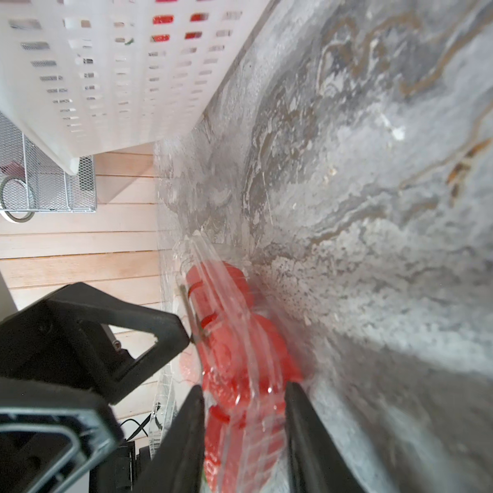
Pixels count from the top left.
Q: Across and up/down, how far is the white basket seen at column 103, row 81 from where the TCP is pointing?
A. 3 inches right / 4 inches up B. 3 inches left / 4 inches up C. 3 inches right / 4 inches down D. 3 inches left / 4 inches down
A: B
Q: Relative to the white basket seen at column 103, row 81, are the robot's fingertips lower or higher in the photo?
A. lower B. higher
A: A
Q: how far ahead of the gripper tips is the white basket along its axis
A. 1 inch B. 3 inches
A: B
